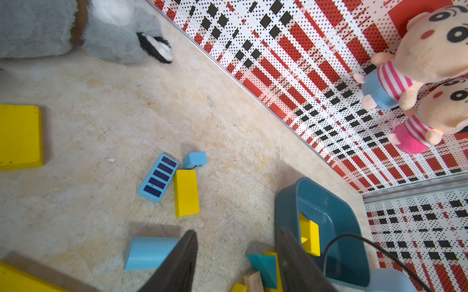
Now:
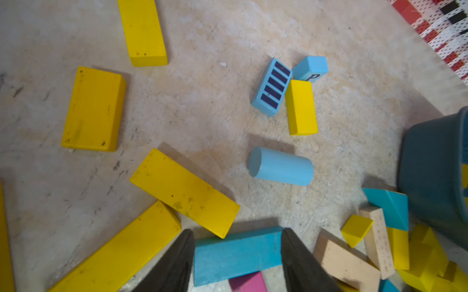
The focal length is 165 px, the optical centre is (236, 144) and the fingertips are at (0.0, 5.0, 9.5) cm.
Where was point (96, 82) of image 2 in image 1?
out of view
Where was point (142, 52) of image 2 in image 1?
[7, 161]
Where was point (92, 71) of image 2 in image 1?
out of view
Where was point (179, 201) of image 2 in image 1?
out of view
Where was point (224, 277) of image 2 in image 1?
out of view
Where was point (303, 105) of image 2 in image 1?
[186, 190]
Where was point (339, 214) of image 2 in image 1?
[223, 286]
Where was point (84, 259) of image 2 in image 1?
out of view
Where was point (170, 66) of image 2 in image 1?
[46, 167]
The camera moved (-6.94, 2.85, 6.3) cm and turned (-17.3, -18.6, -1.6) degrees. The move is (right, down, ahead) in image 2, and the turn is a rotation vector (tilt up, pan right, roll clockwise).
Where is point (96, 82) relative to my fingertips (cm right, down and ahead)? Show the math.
In image 1: out of view, so can't triangulate
Depth by eye ≈ 12.8 cm
Right of the camera ≈ -10.9 cm
Down from the camera ≈ -4.5 cm
From the fingertips = (right, down, depth) - fingertips = (-10.9, -4.5, 12.8) - (0.0, 5.0, 9.5) = (-10.9, -9.5, 3.3) cm
Between the fingers? no
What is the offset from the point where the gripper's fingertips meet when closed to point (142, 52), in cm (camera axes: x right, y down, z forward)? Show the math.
In image 1: (7, 161)
Lens distortion: small, but non-square pixels can throw off triangulation
Depth by eye ≈ 14.2 cm
Right of the camera ≈ -8.1 cm
Down from the camera ≈ -7.4 cm
From the fingertips = (right, down, depth) - fingertips = (-8.1, -7.4, 14.2) - (0.0, 5.0, 9.5) = (-8.1, -12.4, 4.7) cm
Between the fingers? no
